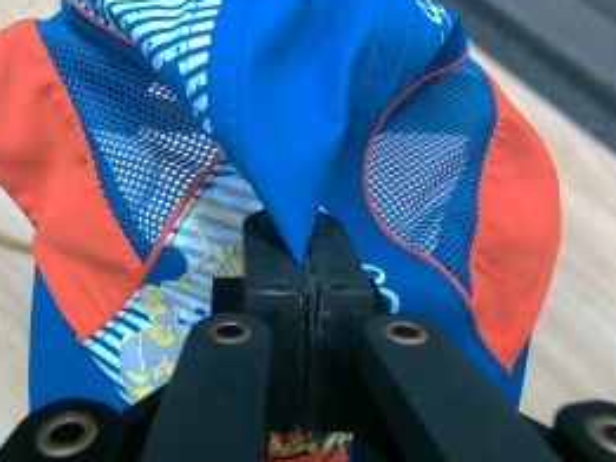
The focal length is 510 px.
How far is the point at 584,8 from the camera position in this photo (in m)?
1.46

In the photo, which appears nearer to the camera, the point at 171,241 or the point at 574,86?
the point at 171,241

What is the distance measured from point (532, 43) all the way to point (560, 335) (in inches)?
47.43

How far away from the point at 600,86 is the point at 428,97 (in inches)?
56.19

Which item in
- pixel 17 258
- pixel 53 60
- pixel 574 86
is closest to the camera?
pixel 53 60

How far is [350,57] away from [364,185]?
39mm

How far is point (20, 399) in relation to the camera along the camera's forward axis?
1.018 feet

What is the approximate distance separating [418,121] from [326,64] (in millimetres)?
43

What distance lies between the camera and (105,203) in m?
0.13

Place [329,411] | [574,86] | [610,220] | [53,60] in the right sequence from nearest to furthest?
[329,411], [53,60], [610,220], [574,86]

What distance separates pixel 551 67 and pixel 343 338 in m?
1.47

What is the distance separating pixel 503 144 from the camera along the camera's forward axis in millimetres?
153

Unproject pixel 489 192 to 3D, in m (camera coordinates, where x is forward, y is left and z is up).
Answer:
(0.150, -0.050, 0.011)

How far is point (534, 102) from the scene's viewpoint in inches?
19.02

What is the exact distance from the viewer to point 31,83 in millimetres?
130

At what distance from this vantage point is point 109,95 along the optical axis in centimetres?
13.0

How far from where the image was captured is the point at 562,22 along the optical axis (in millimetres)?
1428

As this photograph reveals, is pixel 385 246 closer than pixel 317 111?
No

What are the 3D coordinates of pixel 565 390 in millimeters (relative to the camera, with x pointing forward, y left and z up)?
(376, -173, -108)

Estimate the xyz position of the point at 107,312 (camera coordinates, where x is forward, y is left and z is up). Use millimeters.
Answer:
(133, 54, -22)

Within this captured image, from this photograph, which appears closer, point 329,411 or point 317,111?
point 329,411

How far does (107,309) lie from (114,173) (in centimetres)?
3.7

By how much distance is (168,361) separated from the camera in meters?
0.13
